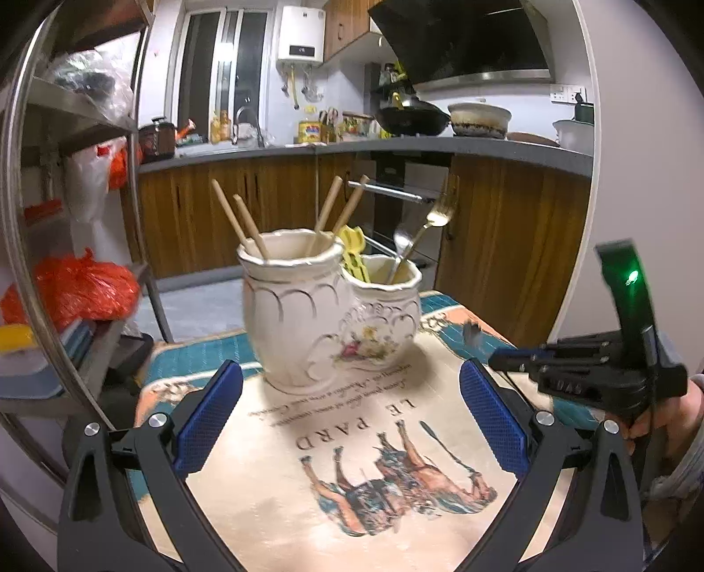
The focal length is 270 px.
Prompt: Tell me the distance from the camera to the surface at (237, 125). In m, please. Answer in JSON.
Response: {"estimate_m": 1.56}

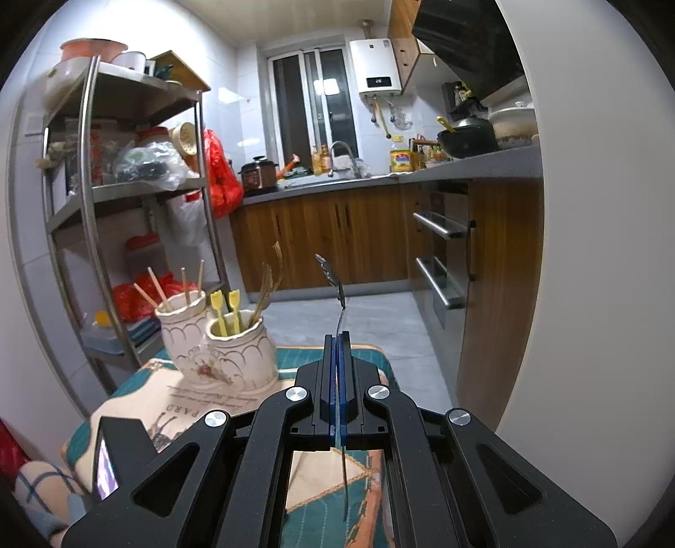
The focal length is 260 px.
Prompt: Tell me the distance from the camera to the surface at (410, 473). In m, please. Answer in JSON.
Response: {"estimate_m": 0.05}

